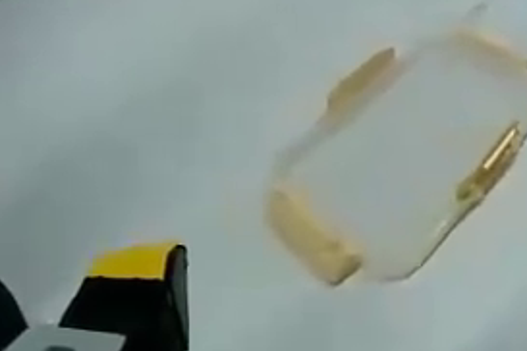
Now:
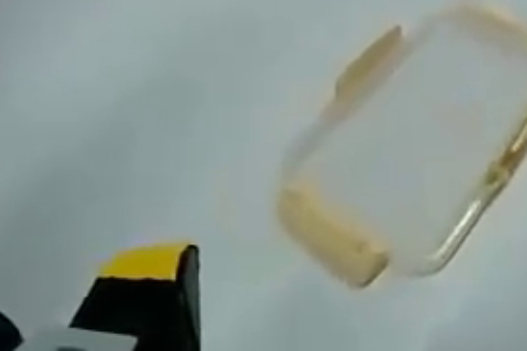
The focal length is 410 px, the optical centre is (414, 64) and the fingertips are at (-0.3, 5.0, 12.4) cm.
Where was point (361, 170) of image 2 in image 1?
[346, 178]
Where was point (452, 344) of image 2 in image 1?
[421, 348]
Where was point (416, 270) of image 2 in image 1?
[387, 275]
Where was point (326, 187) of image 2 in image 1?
[314, 192]
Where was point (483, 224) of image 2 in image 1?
[454, 236]
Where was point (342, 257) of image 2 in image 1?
[317, 256]
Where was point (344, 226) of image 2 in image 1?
[323, 228]
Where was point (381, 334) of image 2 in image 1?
[348, 331]
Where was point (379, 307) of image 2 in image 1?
[350, 307]
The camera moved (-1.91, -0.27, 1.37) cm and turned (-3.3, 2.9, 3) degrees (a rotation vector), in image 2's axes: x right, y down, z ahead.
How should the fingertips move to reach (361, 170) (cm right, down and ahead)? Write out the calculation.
In image 1: (346, 178)
Lens distortion: small
Corrected for the turn = (346, 178) rotated by (3.3, -2.9, -3) degrees = (331, 158)
Disparity in x = 331 - 361 = -30 px
Pixels from centre = 331 - 414 = -83 px
Depth = (focal length * move right - pixels from centre * move ahead) / disparity = (410 * (-1.91) - (-83) * 1.37) / (-30) = (-783.1 - (-113.71)) / (-30) = -669.39 / (-30) = 22.3 cm
Right of the camera = (x - centre x) * depth / focal length = (361 - 414) * 22.3 / 410 = -2.9 cm
Down from the camera = (y - centre y) * depth / focal length = (170 - 64) * 22.3 / 410 = 5.8 cm
From the fingertips = (right, down, depth) - fingertips = (-2.9, 5.8, 22.3) - (-0.3, 5.0, 12.4) = (-2.6, 0.8, 9.9) cm
Between the fingers? no
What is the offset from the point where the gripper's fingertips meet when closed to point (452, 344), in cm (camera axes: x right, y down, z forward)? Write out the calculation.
In image 1: (421, 348)
Lens distortion: too large to triangulate
Depth by eye ≈ 15.2 cm
Right of the camera ≈ 1.7 cm
Down from the camera ≈ 12.6 cm
From the fingertips = (right, down, depth) - fingertips = (1.7, 12.6, 15.2) - (-0.3, 5.0, 12.4) = (2.0, 7.6, 2.8) cm
Between the fingers? no
